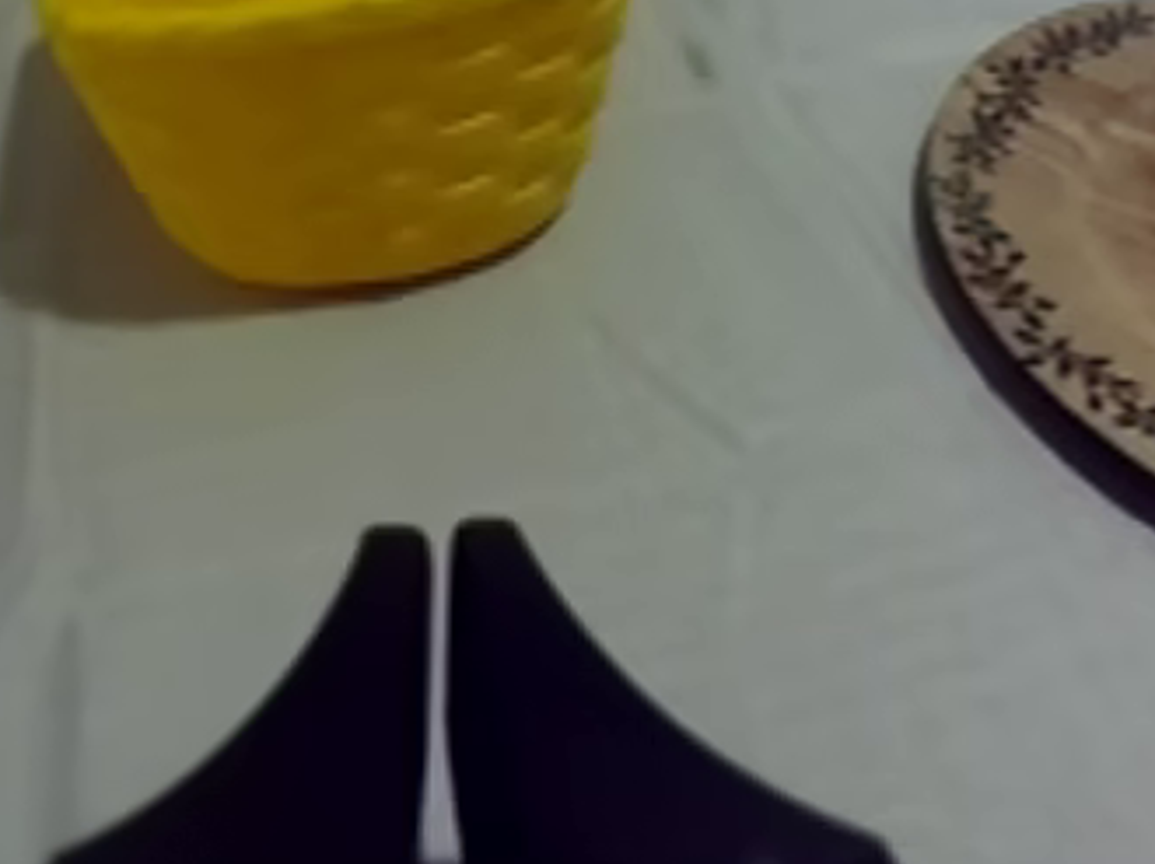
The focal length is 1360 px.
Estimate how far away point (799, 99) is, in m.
0.506
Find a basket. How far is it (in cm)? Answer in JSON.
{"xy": [344, 15], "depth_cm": 36.9}
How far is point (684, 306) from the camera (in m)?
0.422
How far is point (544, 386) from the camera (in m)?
0.402
